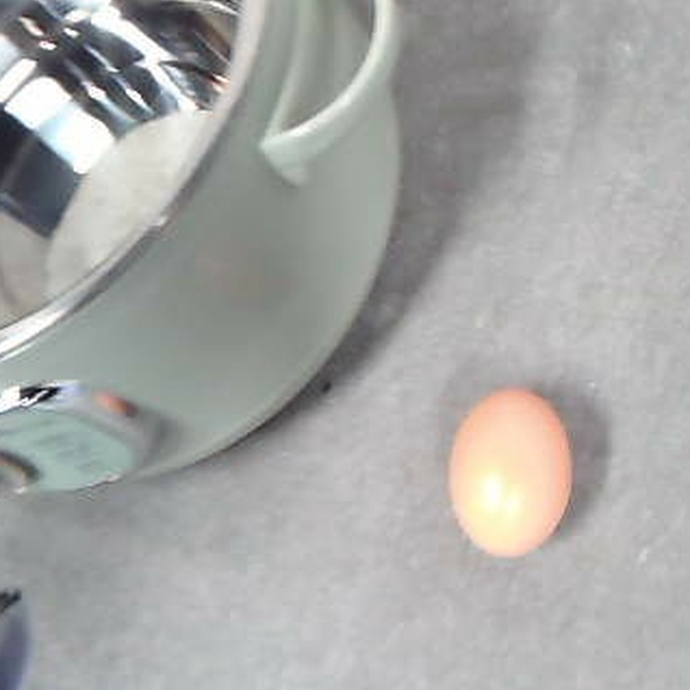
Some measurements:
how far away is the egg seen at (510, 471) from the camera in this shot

32.9 centimeters, roughly.

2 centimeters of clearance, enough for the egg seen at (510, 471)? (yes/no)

no

